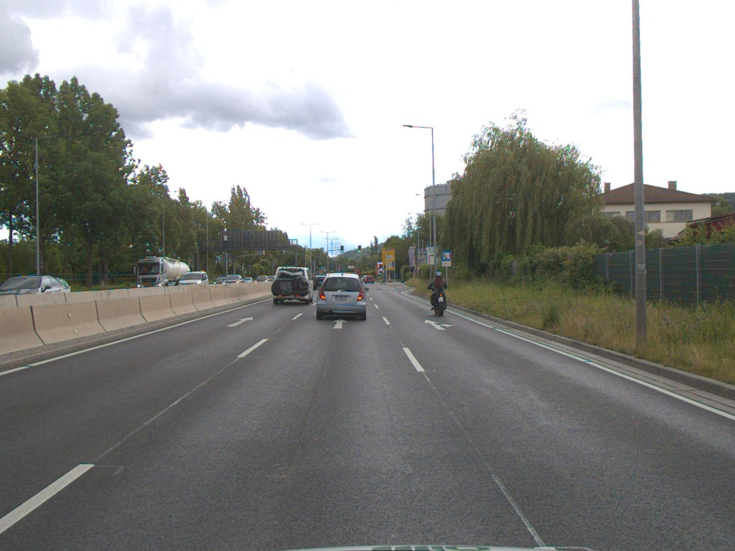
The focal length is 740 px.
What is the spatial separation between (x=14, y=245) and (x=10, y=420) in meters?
74.4

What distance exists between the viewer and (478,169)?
177ft

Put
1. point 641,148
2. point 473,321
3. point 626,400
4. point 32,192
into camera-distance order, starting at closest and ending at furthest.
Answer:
point 626,400 < point 641,148 < point 473,321 < point 32,192

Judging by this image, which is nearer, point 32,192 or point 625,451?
point 625,451

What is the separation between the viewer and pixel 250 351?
15153mm

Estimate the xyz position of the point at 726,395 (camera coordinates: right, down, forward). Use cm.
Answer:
(474, 151, 967)

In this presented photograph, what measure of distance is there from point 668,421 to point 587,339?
8659mm

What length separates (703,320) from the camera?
45.5 feet

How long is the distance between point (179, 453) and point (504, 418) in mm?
3597

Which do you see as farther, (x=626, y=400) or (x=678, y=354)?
(x=678, y=354)

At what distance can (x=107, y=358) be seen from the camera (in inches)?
544

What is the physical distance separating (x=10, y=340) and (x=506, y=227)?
41.2m

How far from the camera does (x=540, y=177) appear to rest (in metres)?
53.0

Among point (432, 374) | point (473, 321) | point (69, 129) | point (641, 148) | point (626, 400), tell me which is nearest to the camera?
point (626, 400)

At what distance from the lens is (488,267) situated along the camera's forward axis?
54.3 m

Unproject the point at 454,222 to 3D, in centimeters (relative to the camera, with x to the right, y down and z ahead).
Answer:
(659, -379, 5609)

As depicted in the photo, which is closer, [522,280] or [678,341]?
[678,341]

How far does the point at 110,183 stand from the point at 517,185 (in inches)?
1352

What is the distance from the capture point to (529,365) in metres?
13.0

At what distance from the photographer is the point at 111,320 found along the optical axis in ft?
61.7

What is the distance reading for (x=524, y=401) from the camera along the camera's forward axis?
30.3 ft

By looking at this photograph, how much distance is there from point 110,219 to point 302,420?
187 ft

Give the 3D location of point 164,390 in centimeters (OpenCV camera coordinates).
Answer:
(-269, 145, 996)
